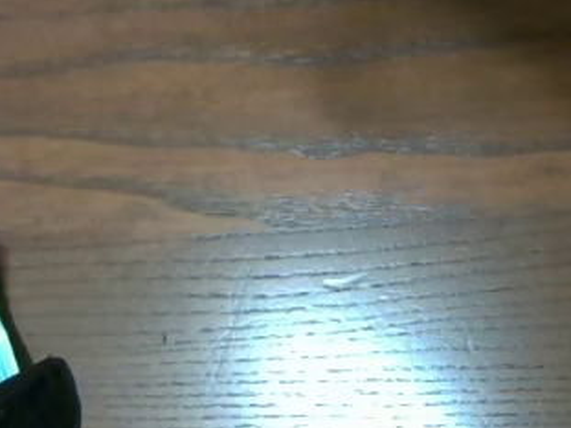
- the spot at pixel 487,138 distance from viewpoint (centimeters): 15.7
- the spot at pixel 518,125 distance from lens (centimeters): 15.4
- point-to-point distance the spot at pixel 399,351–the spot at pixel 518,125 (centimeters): 7.5
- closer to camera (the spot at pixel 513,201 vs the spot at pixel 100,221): spot at pixel 513,201
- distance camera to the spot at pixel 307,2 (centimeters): 16.3
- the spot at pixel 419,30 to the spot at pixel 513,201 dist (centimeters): 5.4
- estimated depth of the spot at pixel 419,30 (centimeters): 15.6
